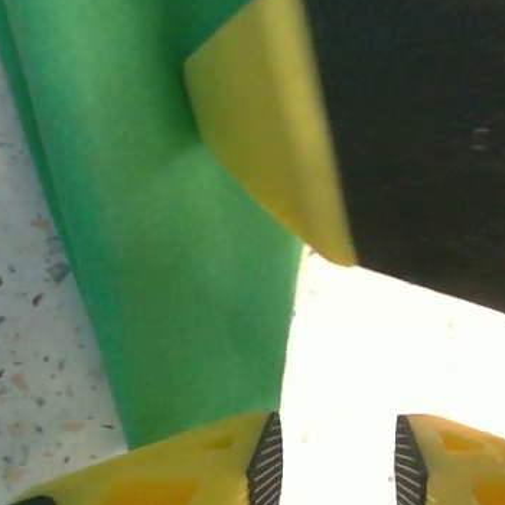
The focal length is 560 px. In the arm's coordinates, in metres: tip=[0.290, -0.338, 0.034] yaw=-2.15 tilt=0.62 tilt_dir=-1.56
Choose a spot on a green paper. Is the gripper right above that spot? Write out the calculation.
Green paper: at (157, 178)
Going straight down, the gripper lands at: (282, 392)
Offset right in the image: about -0.023 m
Offset up in the image: about 0.044 m
Image right, in the arm's axes = (cos(yaw), sin(yaw)) = (cos(-2.15), sin(-2.15)) = (-0.547, -0.837)
Image up, in the arm's axes = (-sin(yaw), cos(yaw)) = (0.837, -0.547)
Move = offset right * image right + offset up * image up = -0.023 * (-0.547, -0.837) + 0.044 * (0.837, -0.547) = (0.049, -0.005) m
Goal = tip + move = (0.290, -0.338) + (0.049, -0.005) = (0.339, -0.343) m
Distance to move = sqrt(0.049^2 + (-0.005)^2) = 0.049 m
Lined up (within 0.02 m)? 0.049 >= 0.02, so no
